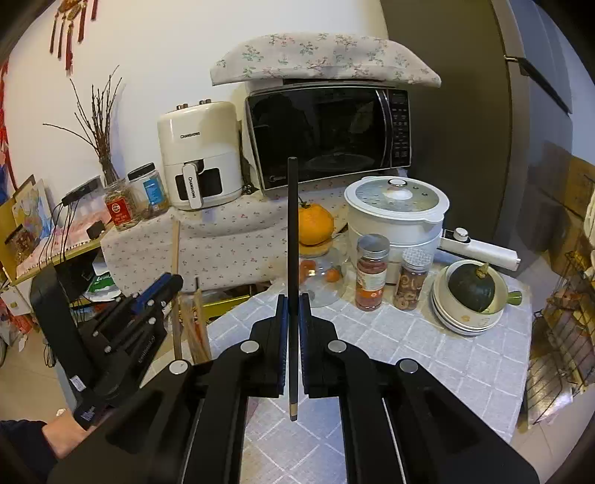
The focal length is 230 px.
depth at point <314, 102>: 464 millimetres
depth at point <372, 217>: 401 millimetres
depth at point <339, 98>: 468 millimetres
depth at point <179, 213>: 599 millimetres
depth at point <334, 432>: 248 millimetres
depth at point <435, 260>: 510 millimetres
